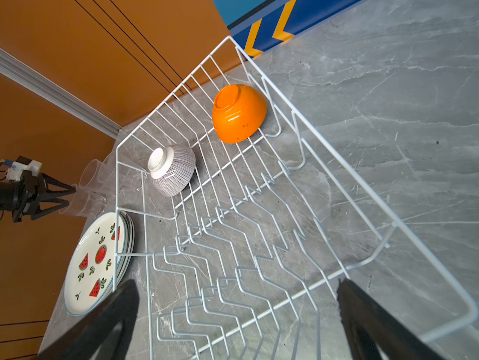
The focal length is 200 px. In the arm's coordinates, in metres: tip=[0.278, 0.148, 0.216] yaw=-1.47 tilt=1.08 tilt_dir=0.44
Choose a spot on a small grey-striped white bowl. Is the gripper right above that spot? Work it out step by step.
Small grey-striped white bowl: pixel (171, 160)
Spot straight below the gripper: (324, 293)
Gap right in the picture ≈ -0.231 m
Gap up in the picture ≈ 0.218 m
Picture right, in the arm's axes = (cos(yaw), sin(yaw)) = (cos(-1.47), sin(-1.47)) = (0.101, -0.995)
Picture up, in the arm's axes = (-sin(yaw), cos(yaw)) = (0.995, 0.101)
Move = gap right × picture right + gap up × picture up = -0.231 × (0.101, -0.995) + 0.218 × (0.995, 0.101) = (0.194, 0.252) m
Target = tip + move = (0.278, 0.148) + (0.194, 0.252) = (0.472, 0.400) m
Length of the move = √(0.194² + 0.252²) = 0.318 m
Lined up (within 0.02 m)? 0.318 ≥ 0.02, so no
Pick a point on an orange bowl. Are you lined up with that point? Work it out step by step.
Orange bowl: pixel (239, 111)
Spot straight below the gripper: (324, 293)
Gap right in the picture ≈ -0.075 m
Gap up in the picture ≈ 0.263 m
Picture right, in the arm's axes = (cos(yaw), sin(yaw)) = (cos(-1.47), sin(-1.47)) = (0.101, -0.995)
Picture up, in the arm's axes = (-sin(yaw), cos(yaw)) = (0.995, 0.101)
Move = gap right × picture right + gap up × picture up = -0.075 × (0.101, -0.995) + 0.263 × (0.995, 0.101) = (0.254, 0.101) m
Target = tip + move = (0.278, 0.148) + (0.254, 0.101) = (0.532, 0.249) m
Length of the move = √(0.254² + 0.101²) = 0.273 m
Lined up (within 0.02 m)? 0.273 ≥ 0.02, so no
